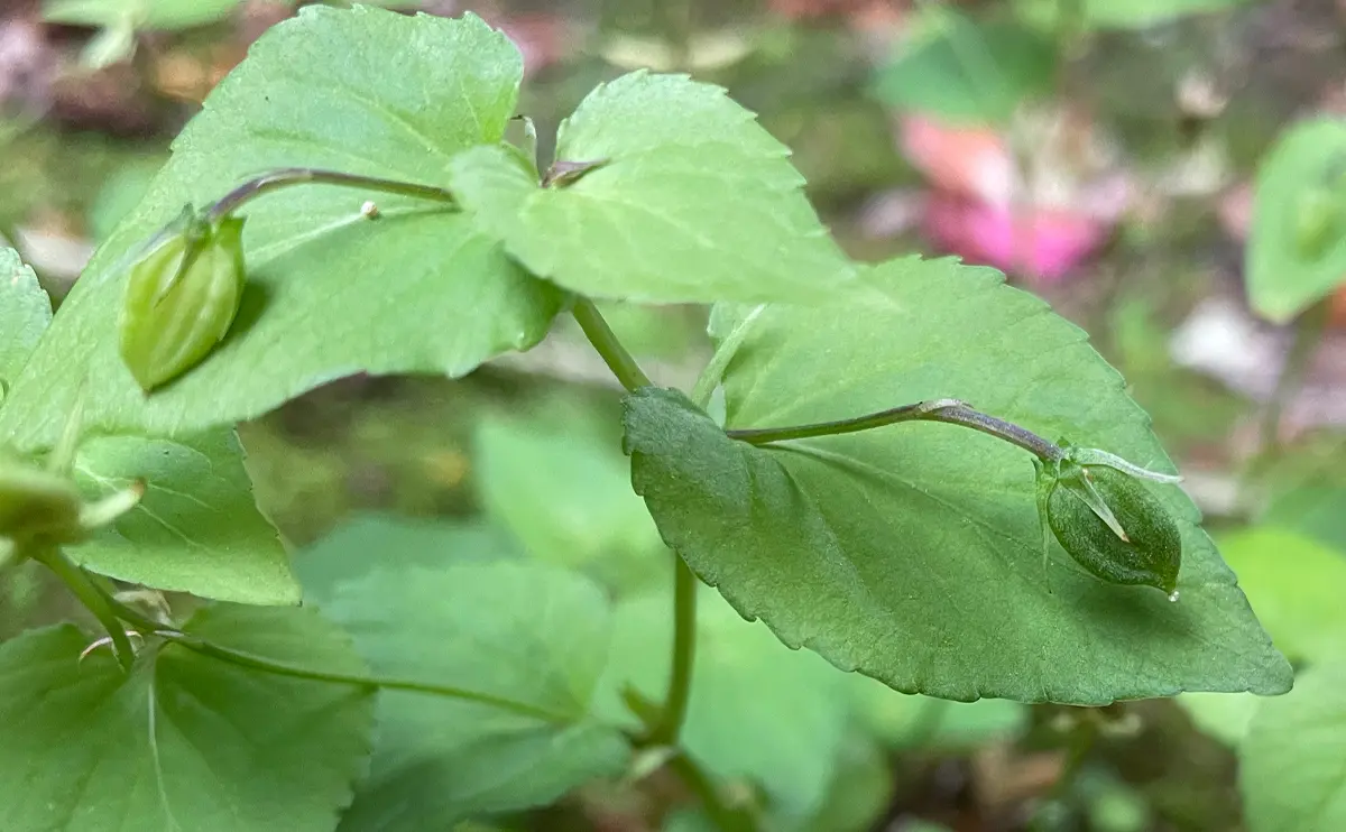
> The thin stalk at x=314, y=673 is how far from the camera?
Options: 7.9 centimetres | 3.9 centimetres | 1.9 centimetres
7.9 centimetres
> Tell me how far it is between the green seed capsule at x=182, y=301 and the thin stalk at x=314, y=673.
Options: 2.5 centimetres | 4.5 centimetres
2.5 centimetres
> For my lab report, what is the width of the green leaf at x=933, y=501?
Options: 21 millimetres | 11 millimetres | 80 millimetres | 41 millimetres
21 millimetres
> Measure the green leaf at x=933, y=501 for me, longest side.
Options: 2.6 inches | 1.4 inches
1.4 inches
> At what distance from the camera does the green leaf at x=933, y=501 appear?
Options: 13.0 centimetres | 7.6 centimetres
7.6 centimetres
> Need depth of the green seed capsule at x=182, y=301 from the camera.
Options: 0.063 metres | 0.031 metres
0.063 metres
